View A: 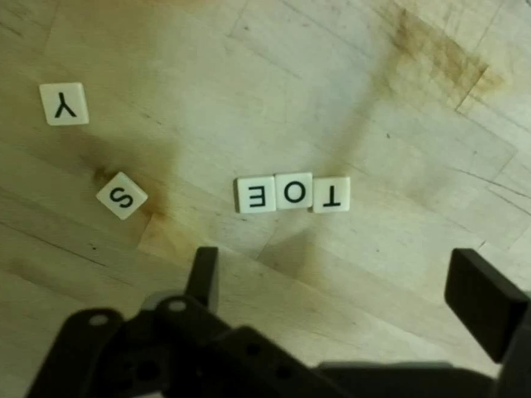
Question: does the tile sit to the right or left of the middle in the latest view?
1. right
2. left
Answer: 2

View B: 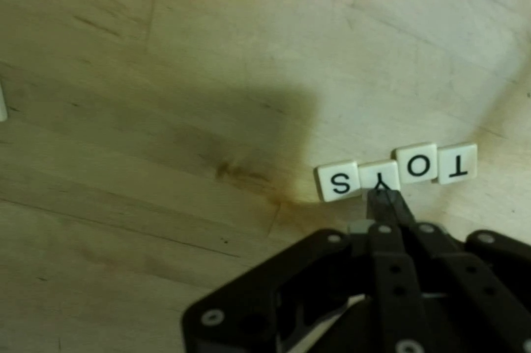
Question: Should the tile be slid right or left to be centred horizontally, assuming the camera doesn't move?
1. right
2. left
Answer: 2

